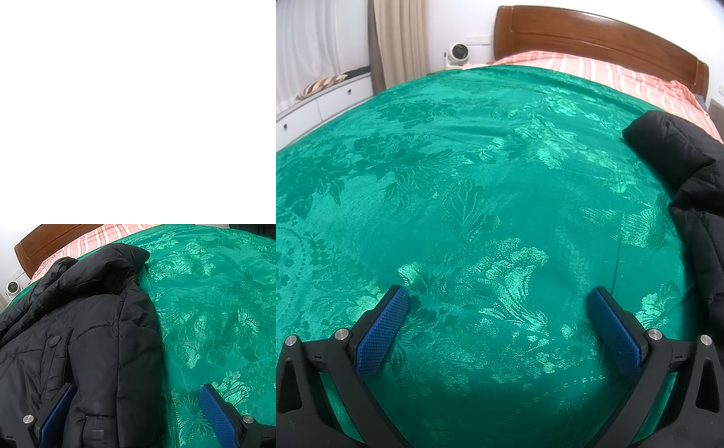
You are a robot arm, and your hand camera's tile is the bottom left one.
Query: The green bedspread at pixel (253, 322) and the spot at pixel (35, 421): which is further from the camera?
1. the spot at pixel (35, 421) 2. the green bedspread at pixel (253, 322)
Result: 2
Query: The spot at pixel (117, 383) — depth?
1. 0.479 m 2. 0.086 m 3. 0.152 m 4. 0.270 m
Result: 2
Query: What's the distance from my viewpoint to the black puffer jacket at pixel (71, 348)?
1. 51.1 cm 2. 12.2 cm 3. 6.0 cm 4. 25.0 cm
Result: 2
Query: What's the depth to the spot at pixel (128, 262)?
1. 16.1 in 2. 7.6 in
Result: 2
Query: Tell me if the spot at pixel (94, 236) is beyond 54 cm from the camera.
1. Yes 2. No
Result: 1
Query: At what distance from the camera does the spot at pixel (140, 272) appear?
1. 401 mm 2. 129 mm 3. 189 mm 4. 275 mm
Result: 4
